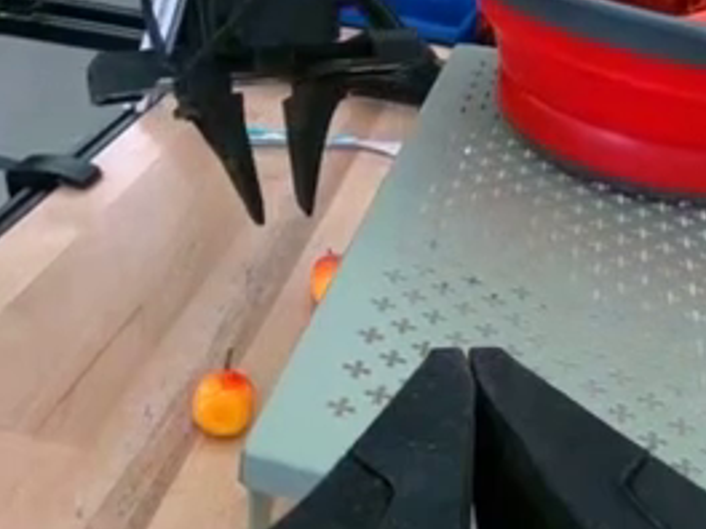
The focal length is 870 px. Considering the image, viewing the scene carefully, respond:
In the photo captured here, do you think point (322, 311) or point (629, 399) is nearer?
point (629, 399)

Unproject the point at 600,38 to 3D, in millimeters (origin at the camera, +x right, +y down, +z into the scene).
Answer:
(81, -74, 278)

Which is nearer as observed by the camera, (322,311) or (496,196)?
(322,311)

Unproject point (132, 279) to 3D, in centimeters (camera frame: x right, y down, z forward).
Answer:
(-13.0, 0.8, 51.7)

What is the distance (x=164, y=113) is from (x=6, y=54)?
100.51 inches

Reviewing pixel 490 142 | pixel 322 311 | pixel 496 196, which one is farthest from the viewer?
pixel 490 142

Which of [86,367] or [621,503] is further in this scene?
[86,367]

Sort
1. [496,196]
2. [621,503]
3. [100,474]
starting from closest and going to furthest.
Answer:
[621,503] < [496,196] < [100,474]

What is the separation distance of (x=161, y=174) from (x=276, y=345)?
0.21 meters

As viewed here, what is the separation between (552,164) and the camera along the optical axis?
339 millimetres

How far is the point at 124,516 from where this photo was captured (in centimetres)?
37.4

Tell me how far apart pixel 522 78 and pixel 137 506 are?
0.795ft

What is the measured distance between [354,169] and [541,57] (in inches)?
14.01

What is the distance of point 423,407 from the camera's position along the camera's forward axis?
86 mm

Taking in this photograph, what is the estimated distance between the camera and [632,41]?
0.27 meters

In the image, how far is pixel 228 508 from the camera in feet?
1.25

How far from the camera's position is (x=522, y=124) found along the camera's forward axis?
0.34 metres

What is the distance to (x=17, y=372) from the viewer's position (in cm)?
44.4

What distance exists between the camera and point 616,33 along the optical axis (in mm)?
273

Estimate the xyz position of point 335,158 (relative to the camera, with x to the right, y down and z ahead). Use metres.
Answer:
(-0.013, -0.082, 0.665)

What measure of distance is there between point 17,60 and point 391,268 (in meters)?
2.98

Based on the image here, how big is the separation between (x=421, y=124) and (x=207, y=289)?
20.6cm

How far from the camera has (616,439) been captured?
0.08 m
